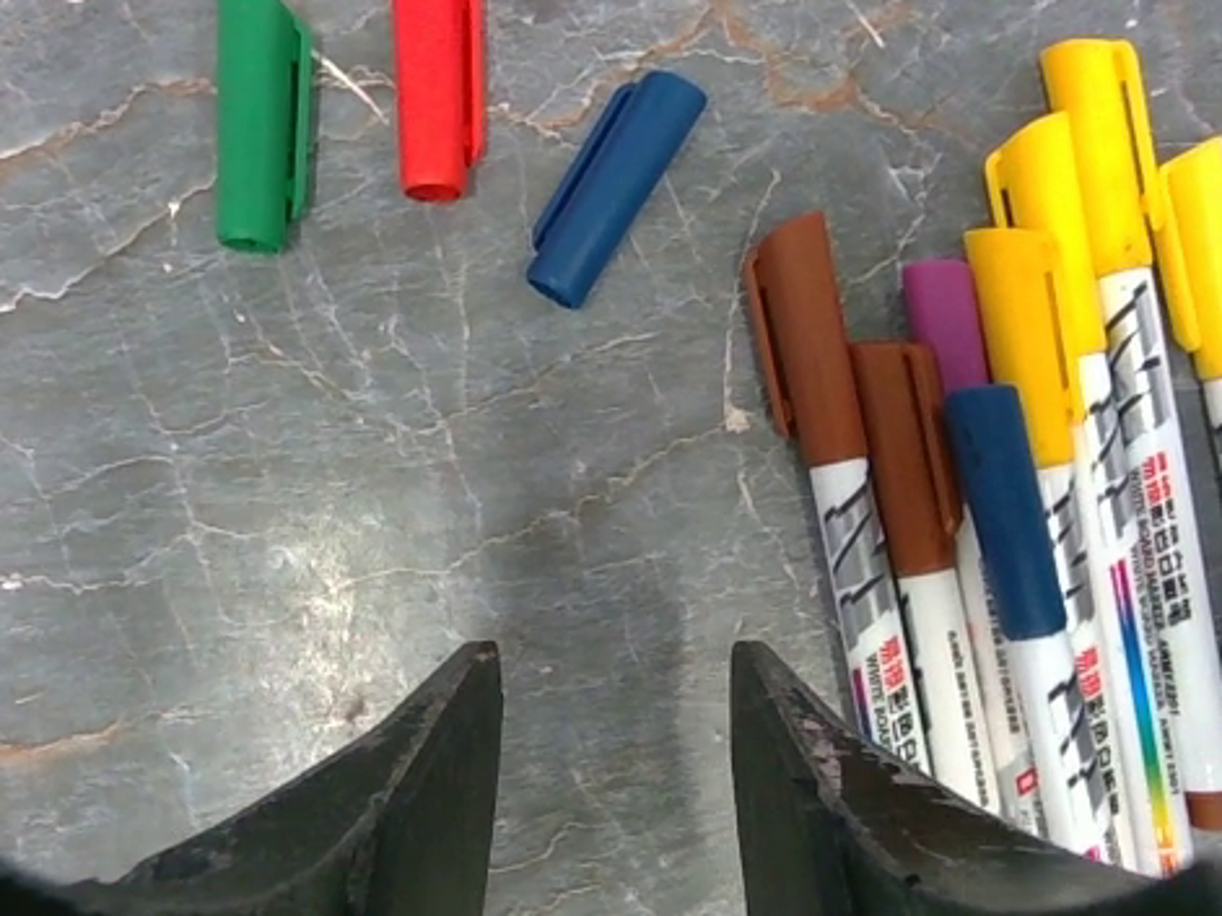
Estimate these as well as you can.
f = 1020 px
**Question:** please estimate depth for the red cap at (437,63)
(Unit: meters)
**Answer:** It's 0.164 m away.

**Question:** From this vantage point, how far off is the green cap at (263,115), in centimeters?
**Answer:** Somewhere near 16.3 cm.

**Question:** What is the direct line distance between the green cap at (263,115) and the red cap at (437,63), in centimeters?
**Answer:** Estimated: 2.9 cm.

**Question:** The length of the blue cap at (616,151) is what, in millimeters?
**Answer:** I'd put the blue cap at (616,151) at 42 mm.

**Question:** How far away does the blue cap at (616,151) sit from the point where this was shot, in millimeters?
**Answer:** It's 167 mm away.

